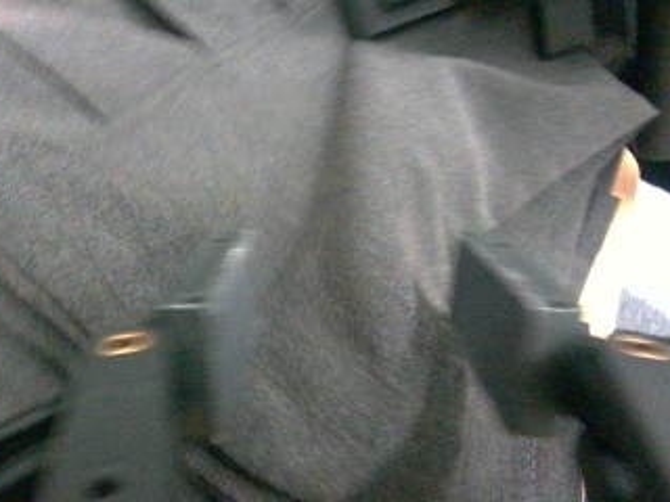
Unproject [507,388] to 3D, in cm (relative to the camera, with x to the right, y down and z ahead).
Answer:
(2.9, 2.3, 7.9)

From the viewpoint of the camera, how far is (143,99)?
0.429 feet

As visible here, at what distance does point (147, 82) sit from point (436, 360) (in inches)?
4.54

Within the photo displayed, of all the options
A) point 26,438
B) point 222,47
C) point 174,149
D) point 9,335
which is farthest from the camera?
point 222,47

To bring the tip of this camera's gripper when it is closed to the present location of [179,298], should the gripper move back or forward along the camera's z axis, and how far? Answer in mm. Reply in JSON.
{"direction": "back", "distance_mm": 38}

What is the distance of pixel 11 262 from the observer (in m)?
0.09

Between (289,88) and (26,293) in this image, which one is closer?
(26,293)

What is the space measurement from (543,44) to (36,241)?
19.6 cm

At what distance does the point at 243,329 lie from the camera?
92mm

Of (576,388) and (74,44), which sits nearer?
(576,388)

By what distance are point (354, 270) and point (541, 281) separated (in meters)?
0.05

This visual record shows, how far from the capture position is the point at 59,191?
10.3 centimetres

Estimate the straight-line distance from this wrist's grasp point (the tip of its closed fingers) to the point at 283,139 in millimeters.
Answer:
60

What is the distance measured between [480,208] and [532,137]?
45mm

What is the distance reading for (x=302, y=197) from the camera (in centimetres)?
13.9

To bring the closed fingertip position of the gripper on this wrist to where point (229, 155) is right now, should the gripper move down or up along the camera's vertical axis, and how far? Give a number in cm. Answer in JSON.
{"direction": "up", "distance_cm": 3.5}

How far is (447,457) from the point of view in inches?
3.83

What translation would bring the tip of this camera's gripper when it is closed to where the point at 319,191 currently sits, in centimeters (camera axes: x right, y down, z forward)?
(-0.9, -2.5, 2.9)

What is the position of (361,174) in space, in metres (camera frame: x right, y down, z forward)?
(0.008, -0.024, 0.141)

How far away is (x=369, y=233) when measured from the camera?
0.12 meters

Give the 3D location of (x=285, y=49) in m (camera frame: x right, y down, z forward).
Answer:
(-0.019, -0.078, 0.174)

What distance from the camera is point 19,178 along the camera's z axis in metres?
0.10

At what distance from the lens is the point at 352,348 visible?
10.3 centimetres

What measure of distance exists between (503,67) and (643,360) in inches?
5.94

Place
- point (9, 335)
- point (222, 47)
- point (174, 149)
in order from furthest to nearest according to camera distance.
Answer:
point (222, 47) > point (174, 149) > point (9, 335)

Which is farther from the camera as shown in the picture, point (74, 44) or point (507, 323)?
point (74, 44)

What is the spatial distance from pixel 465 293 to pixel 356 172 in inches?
2.38
